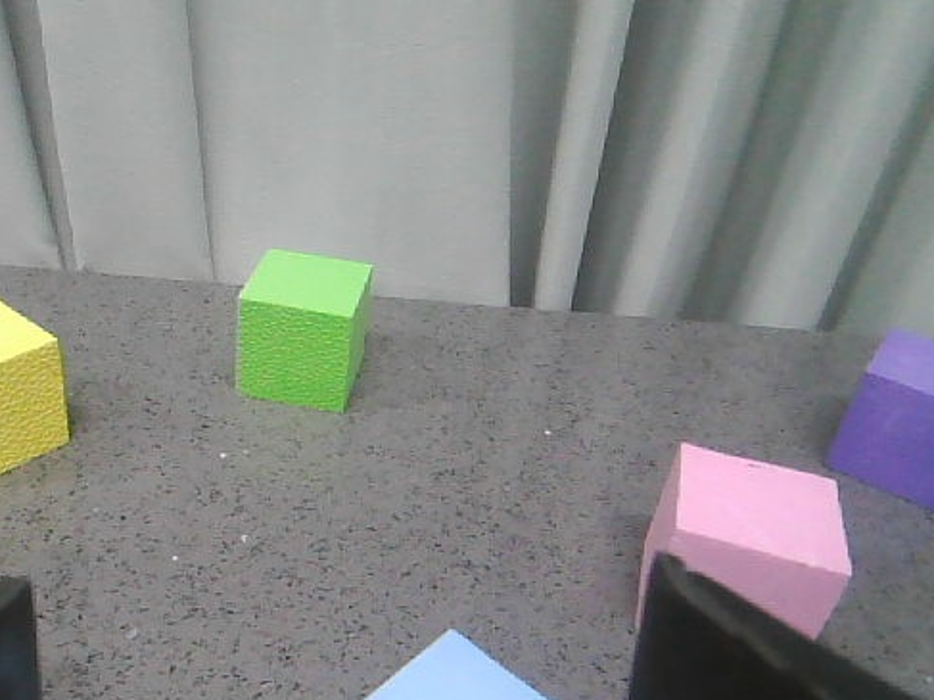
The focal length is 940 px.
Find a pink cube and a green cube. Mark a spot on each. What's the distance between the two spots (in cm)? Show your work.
Pink cube: at (758, 526), depth ≈ 36.2 cm
Green cube: at (305, 305), depth ≈ 47.5 cm
Gap across the image ≈ 20.2 cm
Depth gap = 47.5 − 36.2 = 11.3 cm
Total distance = √(gap across the image² + depth gap²) = √(20.2² + 11.3²) = 23.1 cm
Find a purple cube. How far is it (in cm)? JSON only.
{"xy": [890, 445], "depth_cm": 47.2}
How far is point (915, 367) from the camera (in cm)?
47.0
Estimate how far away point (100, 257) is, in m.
0.606
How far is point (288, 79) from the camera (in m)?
0.555
